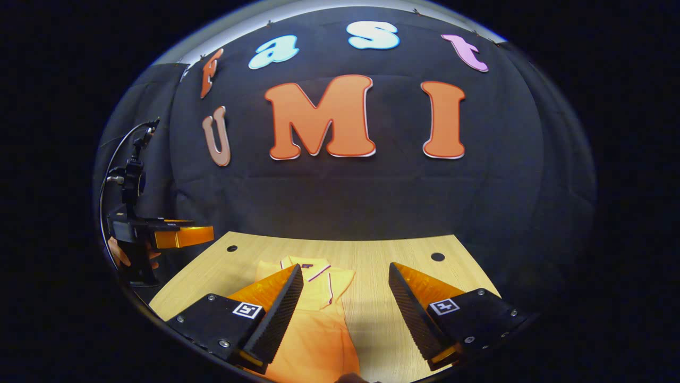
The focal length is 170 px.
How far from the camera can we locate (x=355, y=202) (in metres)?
0.60

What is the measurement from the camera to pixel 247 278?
0.41m

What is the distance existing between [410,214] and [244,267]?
0.63 m

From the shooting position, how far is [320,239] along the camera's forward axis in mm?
688

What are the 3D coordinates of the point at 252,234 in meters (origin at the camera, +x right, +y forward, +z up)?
(-0.438, 0.745, -0.216)

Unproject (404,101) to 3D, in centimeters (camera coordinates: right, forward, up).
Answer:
(19.9, 43.7, 33.7)

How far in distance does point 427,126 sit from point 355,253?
54.6 cm

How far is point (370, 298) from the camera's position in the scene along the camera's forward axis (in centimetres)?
34.9

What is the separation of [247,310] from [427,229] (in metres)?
0.67

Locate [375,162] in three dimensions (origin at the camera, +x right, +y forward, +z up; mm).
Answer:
(111, 535, 123)

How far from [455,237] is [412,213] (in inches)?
9.31

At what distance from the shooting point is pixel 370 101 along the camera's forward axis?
453 mm

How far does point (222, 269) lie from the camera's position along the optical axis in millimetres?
433

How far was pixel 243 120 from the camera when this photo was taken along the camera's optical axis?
526mm

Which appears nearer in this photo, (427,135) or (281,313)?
(281,313)

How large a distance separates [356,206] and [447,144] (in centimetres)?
40.4

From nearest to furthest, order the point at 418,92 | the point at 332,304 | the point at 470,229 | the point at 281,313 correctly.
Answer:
the point at 281,313, the point at 332,304, the point at 418,92, the point at 470,229

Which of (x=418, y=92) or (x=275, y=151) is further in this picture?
(x=275, y=151)

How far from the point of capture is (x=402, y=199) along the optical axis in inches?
22.39

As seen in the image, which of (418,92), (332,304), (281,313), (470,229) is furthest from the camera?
(470,229)

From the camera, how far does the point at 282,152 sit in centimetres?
56.1

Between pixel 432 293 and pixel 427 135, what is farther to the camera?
pixel 427 135

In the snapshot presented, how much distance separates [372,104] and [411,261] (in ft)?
1.90
